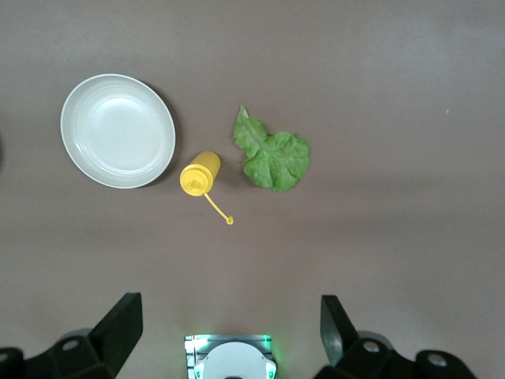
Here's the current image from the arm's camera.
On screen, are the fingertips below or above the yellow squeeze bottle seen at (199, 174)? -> below
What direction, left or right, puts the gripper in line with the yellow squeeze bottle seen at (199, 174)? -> left
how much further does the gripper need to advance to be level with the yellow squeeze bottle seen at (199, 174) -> roughly 0.271 m
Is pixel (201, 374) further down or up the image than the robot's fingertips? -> down
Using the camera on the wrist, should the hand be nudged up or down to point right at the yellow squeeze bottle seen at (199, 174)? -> up
